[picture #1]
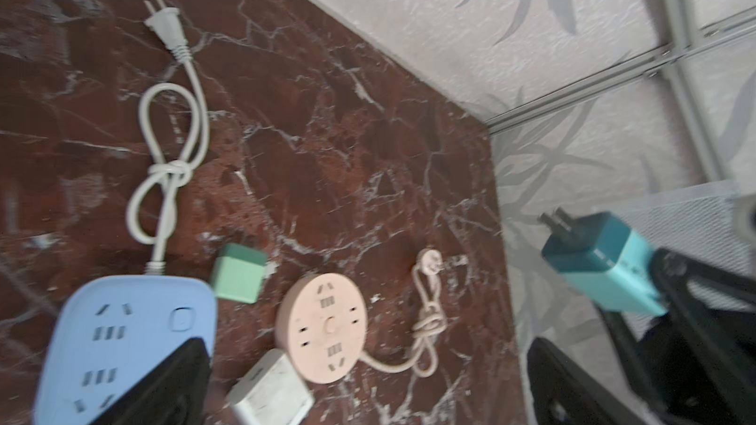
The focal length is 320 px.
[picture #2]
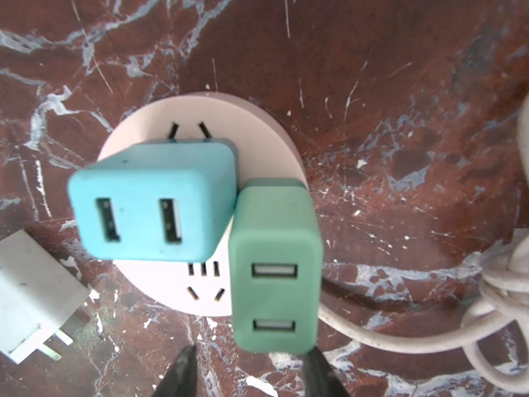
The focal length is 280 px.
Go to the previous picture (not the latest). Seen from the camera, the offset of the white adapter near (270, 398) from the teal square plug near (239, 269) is 3.3 cm right, 10.3 cm down and 1.3 cm back.
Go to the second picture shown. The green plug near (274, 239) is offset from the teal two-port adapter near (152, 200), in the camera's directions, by 3.2 cm right, 0.9 cm down and 0.0 cm back.
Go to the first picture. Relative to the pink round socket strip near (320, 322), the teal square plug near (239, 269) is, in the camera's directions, 6.9 cm left, 6.3 cm up and 4.1 cm back.
